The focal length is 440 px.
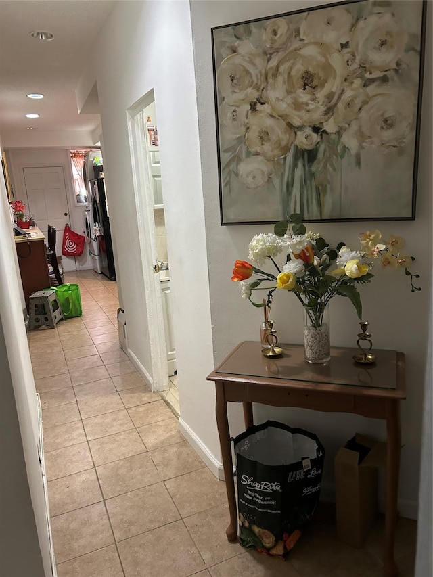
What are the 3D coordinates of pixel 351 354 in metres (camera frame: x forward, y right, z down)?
(1.80, 0.55, 0.27)

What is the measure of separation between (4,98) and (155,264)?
11.1ft

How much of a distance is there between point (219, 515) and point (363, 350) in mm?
1015

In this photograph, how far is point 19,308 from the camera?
2717mm

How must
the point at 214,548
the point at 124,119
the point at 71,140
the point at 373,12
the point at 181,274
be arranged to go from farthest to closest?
the point at 71,140
the point at 124,119
the point at 181,274
the point at 214,548
the point at 373,12

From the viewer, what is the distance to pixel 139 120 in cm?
291

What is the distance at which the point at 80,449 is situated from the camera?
2.63 meters

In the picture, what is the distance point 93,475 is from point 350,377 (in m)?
1.55

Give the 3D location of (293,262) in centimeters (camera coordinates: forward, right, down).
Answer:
(163, 28, -10)

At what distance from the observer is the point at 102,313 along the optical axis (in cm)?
559

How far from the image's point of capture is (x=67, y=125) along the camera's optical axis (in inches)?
289

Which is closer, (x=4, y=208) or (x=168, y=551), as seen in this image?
(x=168, y=551)

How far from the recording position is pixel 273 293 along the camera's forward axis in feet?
6.48

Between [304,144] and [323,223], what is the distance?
32 cm

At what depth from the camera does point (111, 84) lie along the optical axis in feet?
10.4

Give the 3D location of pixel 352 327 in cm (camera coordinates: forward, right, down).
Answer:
(187, 57, 17)

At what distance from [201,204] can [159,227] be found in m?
1.44

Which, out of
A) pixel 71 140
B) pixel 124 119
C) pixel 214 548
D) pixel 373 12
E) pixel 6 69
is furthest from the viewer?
pixel 71 140

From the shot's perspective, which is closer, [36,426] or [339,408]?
[339,408]

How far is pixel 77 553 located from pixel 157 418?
3.60ft

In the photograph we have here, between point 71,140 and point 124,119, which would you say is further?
point 71,140

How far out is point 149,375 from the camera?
3371mm

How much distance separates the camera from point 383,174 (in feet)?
5.44
